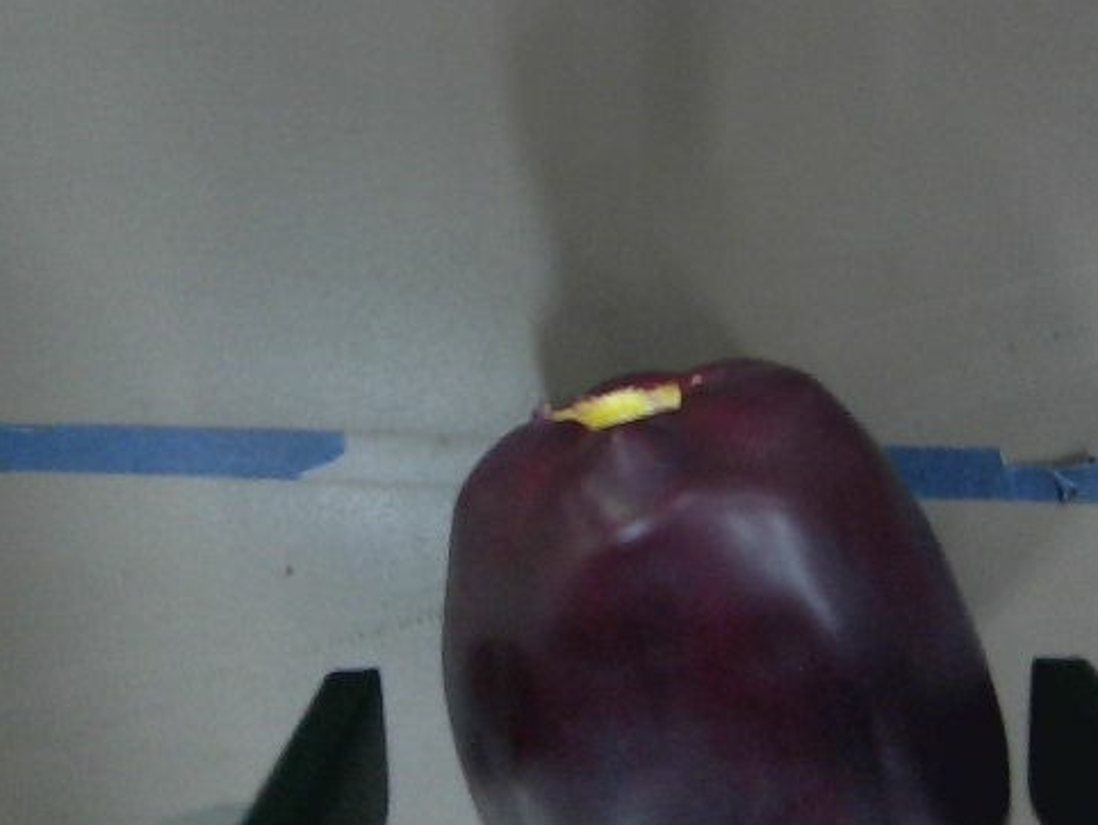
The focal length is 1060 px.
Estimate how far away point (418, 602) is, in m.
0.195
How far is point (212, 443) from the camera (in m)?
0.186
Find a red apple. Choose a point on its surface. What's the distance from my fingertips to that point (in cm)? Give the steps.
Where the fingertips would meet: pixel (699, 687), depth ≈ 16.0 cm
Red apple: pixel (716, 652), depth ≈ 11.8 cm
Ahead = object depth - fingertip depth = 11.8 - 16.0 = -4.2 cm
Right of the fingertips ≈ -0.1 cm
Down from the fingertips ≈ -1.9 cm
Distance = √(ahead² + right² + down²) = √((-4.2)² + (-0.1)² + (-1.9)²) = 4.6 cm
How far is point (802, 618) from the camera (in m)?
0.118
